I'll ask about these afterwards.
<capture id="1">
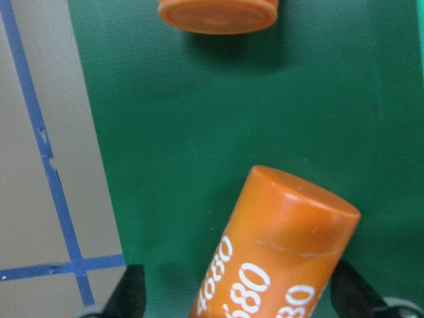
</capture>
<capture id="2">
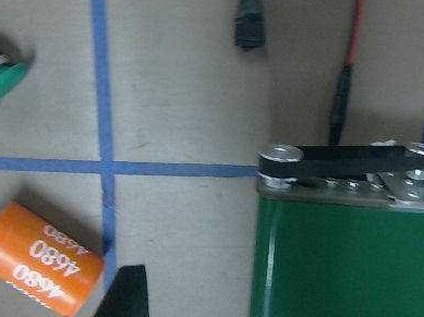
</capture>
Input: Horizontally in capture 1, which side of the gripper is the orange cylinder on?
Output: right
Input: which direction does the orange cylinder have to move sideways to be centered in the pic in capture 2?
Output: right
